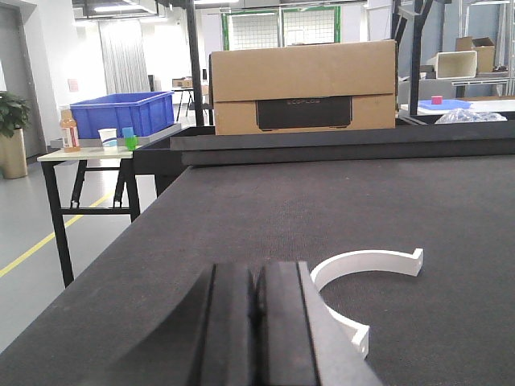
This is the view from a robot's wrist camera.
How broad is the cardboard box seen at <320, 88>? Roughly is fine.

I'd estimate 0.2 m.

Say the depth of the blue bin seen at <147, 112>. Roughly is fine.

1.7 m, roughly.

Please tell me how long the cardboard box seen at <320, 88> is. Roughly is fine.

Roughly 0.5 m at its longest.

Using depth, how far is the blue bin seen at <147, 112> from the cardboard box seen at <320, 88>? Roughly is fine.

I'd say 0.9 m.

